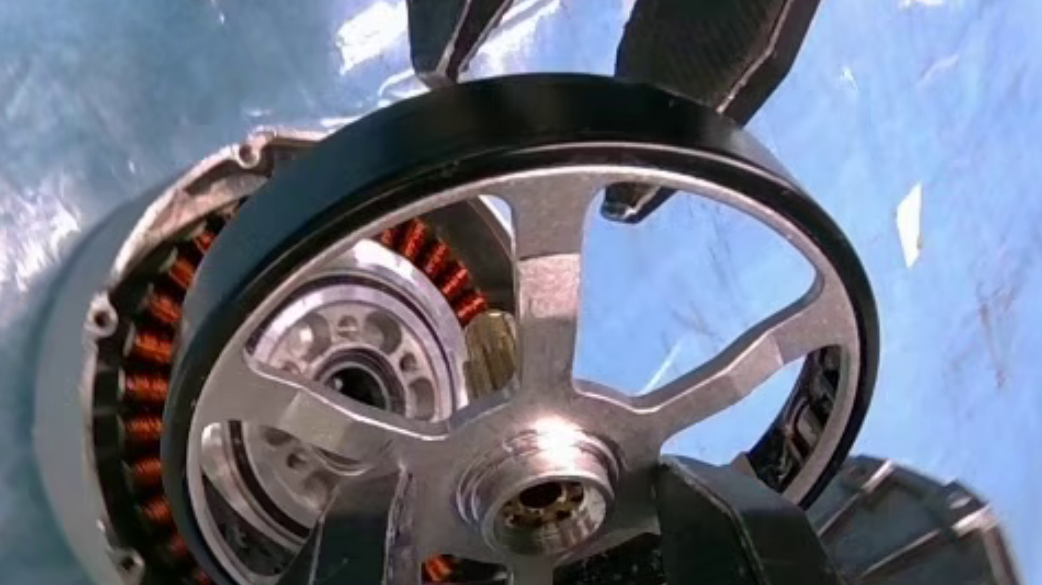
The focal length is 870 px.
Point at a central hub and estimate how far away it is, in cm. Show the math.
Pixel: (534, 498)
Edge pixels: (459, 489), (613, 489)
Apparent size = 613 − 459 = 154 px
True size ≈ 1.7 cm
Distance from the camera = focal length × true size ÷ apparent size = 870 × 1.7 ÷ 154 = 9.6 cm
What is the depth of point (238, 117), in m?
0.16
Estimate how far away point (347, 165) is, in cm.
8.2
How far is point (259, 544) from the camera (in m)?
0.11
